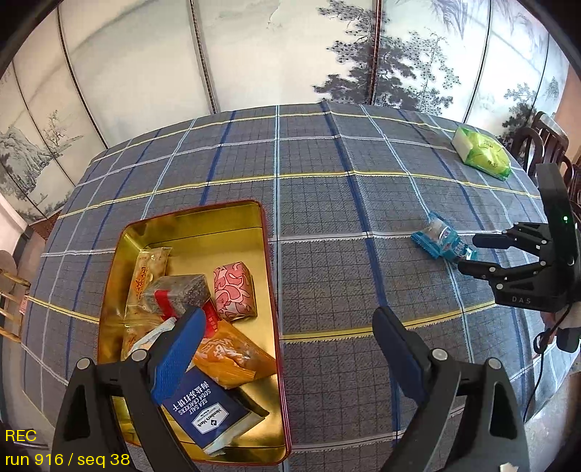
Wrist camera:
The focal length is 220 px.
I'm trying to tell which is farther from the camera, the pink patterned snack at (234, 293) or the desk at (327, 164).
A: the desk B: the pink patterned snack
A

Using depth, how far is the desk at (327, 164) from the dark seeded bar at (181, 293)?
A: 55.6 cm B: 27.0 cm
B

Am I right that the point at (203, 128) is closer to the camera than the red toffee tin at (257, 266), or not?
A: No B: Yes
A

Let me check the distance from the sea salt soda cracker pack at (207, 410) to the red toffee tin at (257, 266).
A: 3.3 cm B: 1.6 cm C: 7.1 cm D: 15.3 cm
D

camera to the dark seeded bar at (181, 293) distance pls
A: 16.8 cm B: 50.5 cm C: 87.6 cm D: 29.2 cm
A

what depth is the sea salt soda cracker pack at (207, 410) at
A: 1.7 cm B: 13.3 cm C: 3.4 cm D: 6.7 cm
B

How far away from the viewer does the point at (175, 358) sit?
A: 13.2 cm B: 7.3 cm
B

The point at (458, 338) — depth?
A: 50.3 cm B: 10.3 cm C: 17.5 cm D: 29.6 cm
C

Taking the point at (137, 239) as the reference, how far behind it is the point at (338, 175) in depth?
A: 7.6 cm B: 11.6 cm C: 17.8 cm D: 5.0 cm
A

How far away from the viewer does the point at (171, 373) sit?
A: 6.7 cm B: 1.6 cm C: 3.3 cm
A

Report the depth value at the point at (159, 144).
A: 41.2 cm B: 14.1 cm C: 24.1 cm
A

